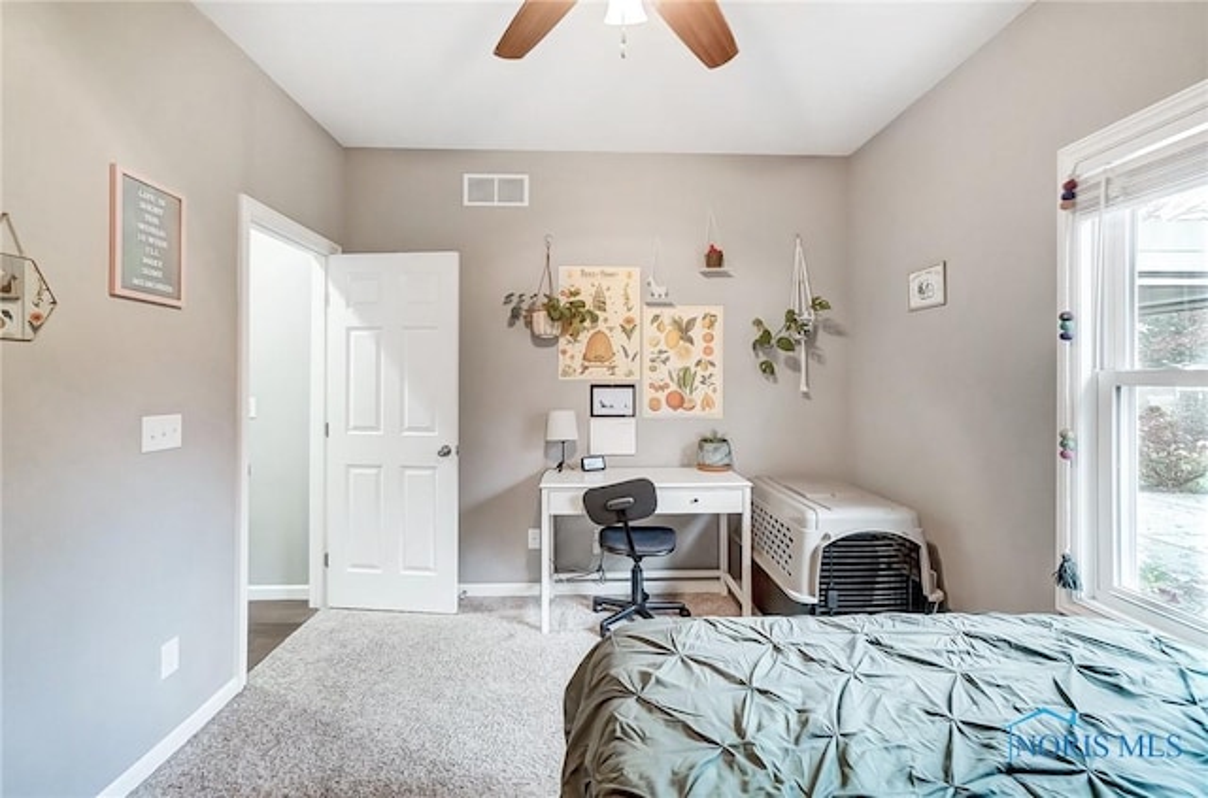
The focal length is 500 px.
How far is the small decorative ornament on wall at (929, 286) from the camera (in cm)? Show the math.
Edges: (945, 262), (909, 310)
True span ~ 28.5 cm
Apparent span = sqrt((945 - 909)**2 + (310 - 262)**2) = 60 px
Depth = focal length * true span / apparent span = 500 * 28.5 / 60 = 237.5 cm
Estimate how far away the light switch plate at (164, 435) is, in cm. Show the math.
Edges: (140, 432), (182, 432)
True span ~ 14.3 cm
Apparent span = 182 - 140 = 42 px
Depth = focal length * true span / apparent span = 500 * 14.3 / 42 = 170.2 cm
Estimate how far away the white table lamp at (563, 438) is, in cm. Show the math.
Edges: (559, 409), (559, 472)
True span ~ 35.8 cm
Apparent span = 472 - 409 = 63 px
Depth = focal length * true span / apparent span = 500 * 35.8 / 63 = 284.1 cm
